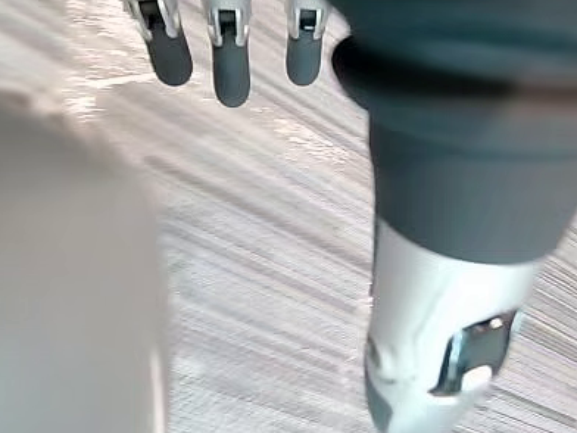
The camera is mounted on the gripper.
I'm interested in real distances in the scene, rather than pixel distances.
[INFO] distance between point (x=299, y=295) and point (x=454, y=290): 51.5 cm
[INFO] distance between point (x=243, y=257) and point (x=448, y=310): 48.3 cm
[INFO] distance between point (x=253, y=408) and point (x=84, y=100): 40.2 cm
